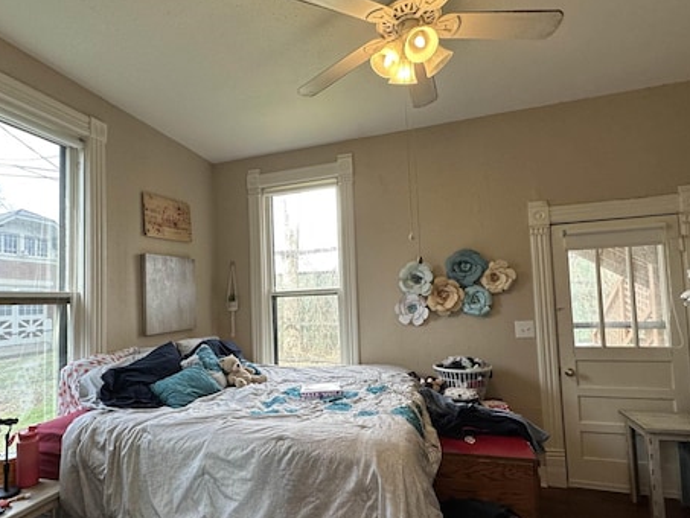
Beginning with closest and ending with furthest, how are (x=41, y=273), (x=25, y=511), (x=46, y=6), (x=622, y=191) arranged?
(x=25, y=511) → (x=46, y=6) → (x=41, y=273) → (x=622, y=191)

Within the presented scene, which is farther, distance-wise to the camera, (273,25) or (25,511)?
(273,25)

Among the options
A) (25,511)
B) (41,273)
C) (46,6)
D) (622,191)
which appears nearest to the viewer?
(25,511)

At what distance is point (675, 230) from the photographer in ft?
9.95

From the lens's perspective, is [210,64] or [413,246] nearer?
[210,64]

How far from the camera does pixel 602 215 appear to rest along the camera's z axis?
3128 mm

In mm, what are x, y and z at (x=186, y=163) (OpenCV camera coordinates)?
(-1433, -841, 3579)

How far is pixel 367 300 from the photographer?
3501 millimetres

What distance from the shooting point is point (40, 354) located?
216 centimetres

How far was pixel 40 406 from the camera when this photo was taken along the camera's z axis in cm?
213

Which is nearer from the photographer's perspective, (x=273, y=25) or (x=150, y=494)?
(x=150, y=494)

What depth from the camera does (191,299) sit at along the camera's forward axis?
11.2 ft

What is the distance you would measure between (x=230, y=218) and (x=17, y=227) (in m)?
1.94

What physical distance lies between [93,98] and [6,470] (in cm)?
225

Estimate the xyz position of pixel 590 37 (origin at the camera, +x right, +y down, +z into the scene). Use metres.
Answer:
(1.34, -1.21, 2.47)

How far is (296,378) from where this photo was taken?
110 inches

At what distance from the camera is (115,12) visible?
1.96 m

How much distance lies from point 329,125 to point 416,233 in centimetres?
113

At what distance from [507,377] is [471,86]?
212 centimetres

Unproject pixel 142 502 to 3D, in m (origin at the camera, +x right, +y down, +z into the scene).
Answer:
(-0.89, 1.06, 1.63)

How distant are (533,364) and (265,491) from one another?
92.8 inches

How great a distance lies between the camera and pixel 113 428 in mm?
1747

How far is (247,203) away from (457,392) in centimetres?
248
